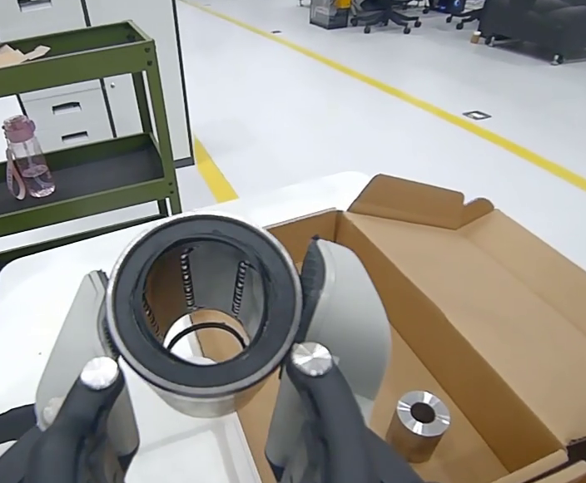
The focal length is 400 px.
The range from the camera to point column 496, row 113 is 2.54 m.
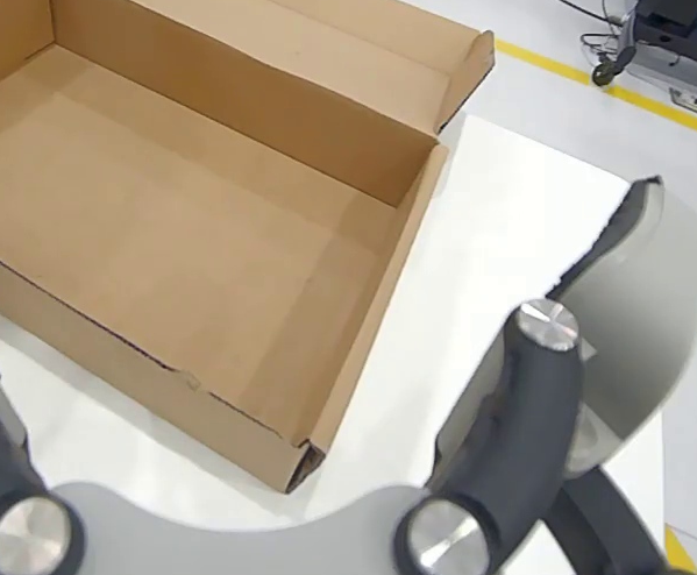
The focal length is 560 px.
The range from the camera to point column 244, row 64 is 0.37 m.
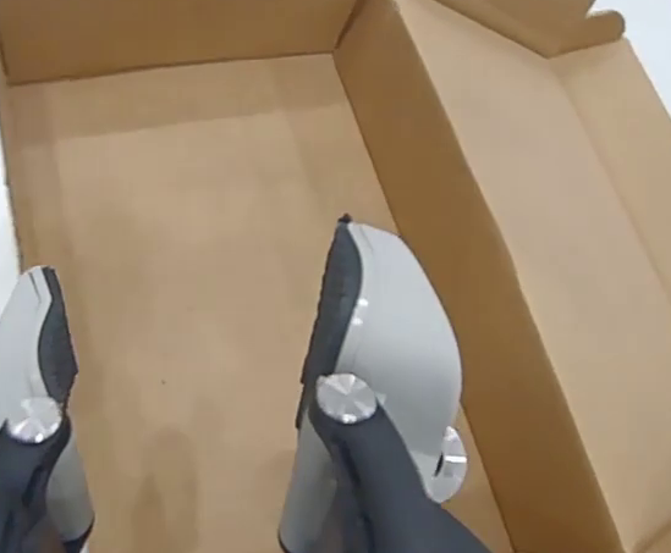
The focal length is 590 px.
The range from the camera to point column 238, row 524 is 0.27 m.
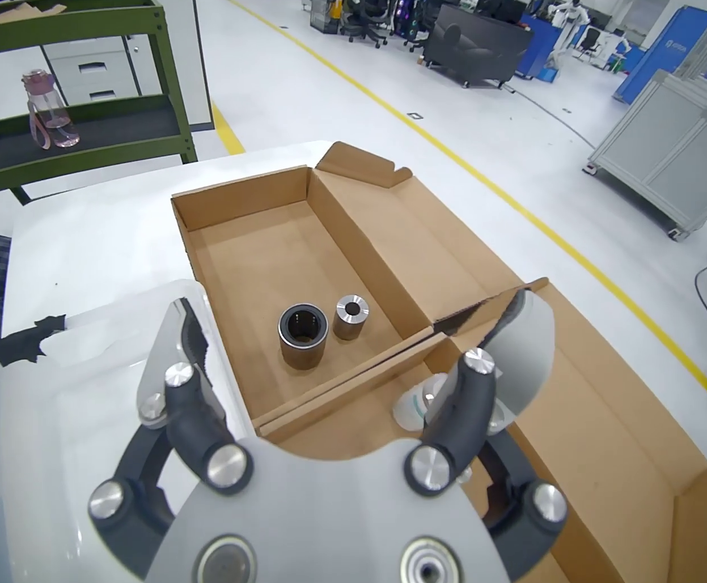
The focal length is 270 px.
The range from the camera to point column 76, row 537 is 0.21 m.
